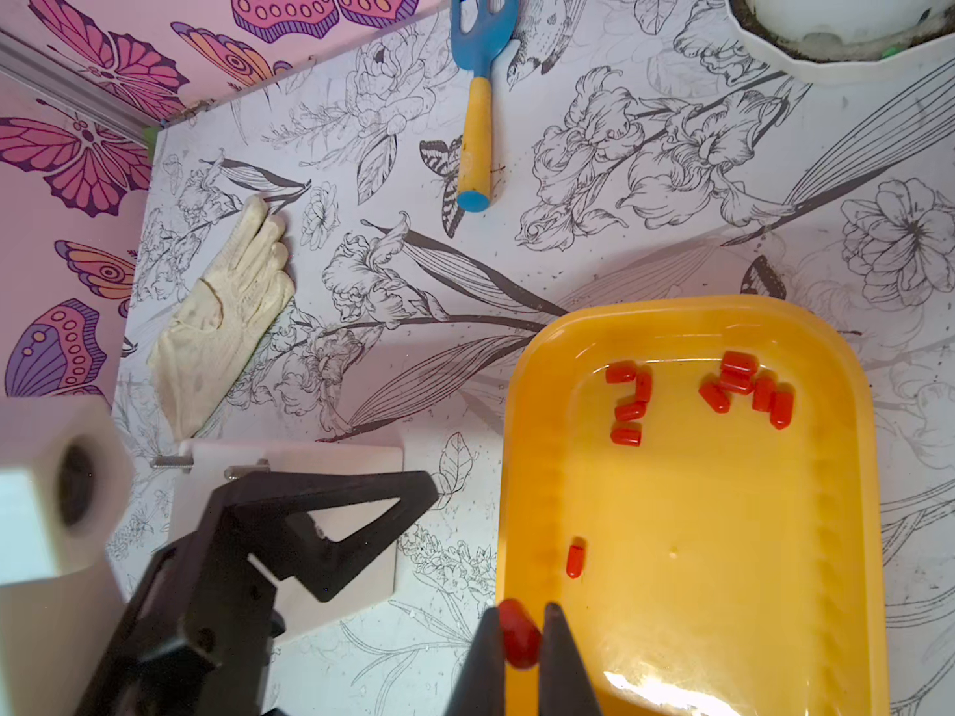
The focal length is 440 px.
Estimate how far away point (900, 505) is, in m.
0.22
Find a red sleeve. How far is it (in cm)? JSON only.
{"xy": [519, 636], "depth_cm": 8.5}
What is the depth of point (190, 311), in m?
0.50
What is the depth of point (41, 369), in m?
0.57
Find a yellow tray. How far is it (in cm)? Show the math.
Pixel: (856, 473)
Edges: (498, 553), (881, 534)
Span in the image = sqrt((881 - 498)^2 + (553 - 534)^2) = 383 px
Actual span ≈ 16.7 cm
Depth = focal length * actual span / span in the image = 440 * 16.7 / 383 = 19.2 cm
